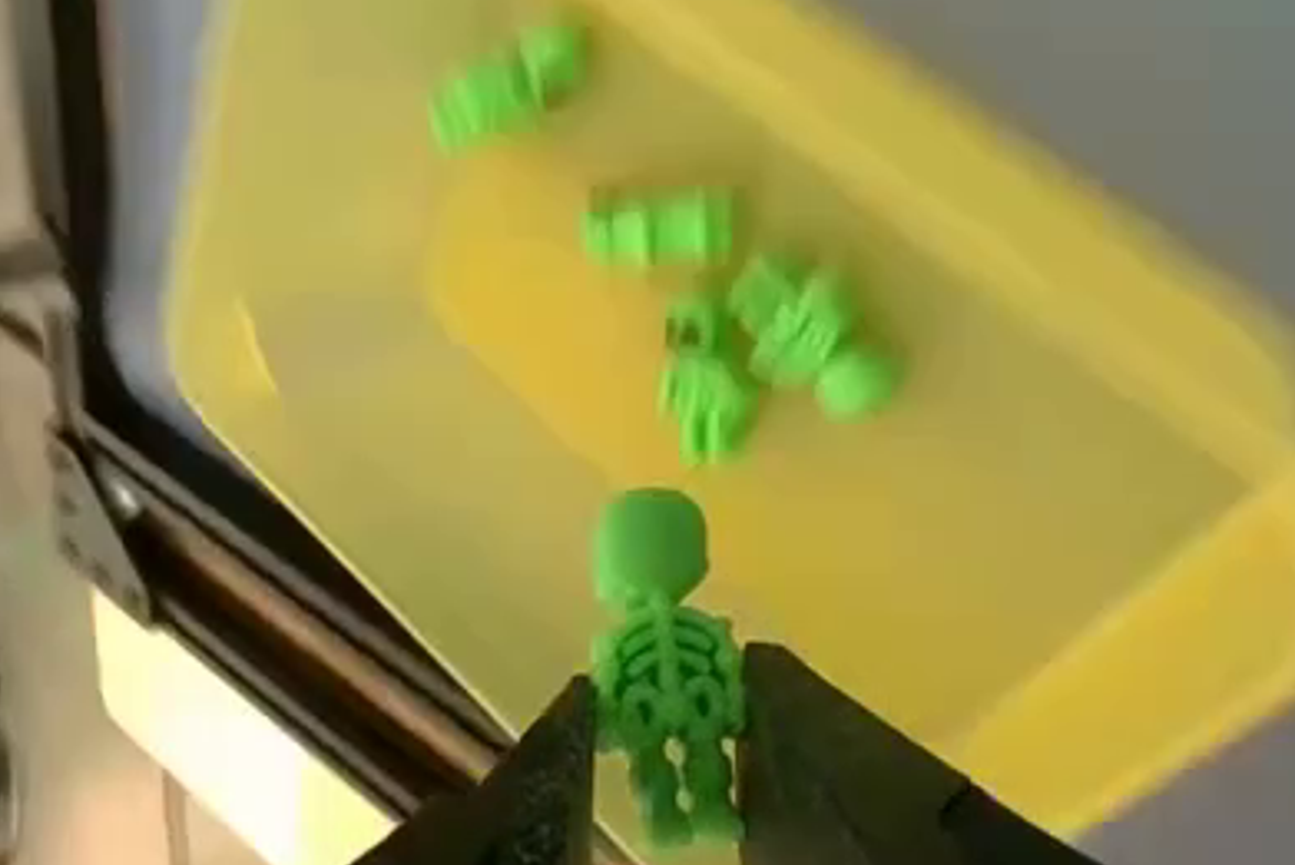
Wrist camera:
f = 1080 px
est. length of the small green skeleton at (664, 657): 3.3 cm
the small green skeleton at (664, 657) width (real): 1.3 cm
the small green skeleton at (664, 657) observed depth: 9.6 cm
